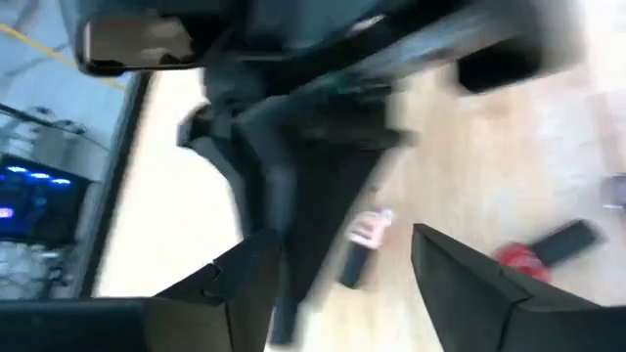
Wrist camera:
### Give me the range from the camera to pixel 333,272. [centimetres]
24cm

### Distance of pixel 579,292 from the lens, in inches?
7in

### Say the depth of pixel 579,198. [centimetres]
18cm

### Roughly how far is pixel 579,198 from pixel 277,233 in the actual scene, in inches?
7in

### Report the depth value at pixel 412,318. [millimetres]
204mm

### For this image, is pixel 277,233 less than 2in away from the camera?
no

